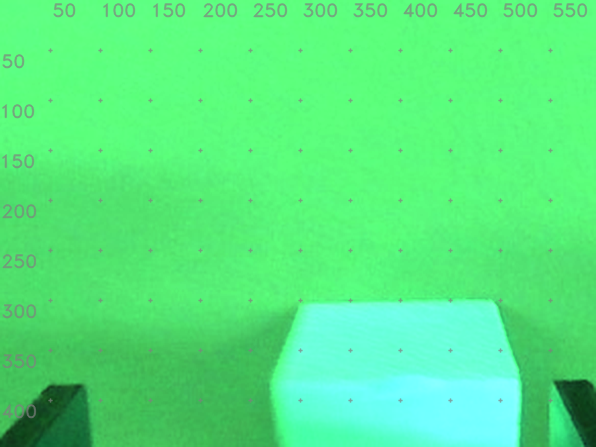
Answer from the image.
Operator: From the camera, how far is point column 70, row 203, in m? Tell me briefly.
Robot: The camera is 0.257 metres from point column 70, row 203.
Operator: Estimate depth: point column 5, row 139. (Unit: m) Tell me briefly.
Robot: It's about 0.255 metres away.
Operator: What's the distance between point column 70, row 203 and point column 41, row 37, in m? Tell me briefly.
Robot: Looks like 0.052 metres.
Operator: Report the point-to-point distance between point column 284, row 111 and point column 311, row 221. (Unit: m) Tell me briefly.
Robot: Best guess: 0.035 metres.
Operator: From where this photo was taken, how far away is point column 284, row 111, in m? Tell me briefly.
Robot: Around 0.242 metres.
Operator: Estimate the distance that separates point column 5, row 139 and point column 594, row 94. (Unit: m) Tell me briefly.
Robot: I'd say 0.183 metres.
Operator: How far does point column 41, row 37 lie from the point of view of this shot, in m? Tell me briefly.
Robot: Close to 0.247 metres.
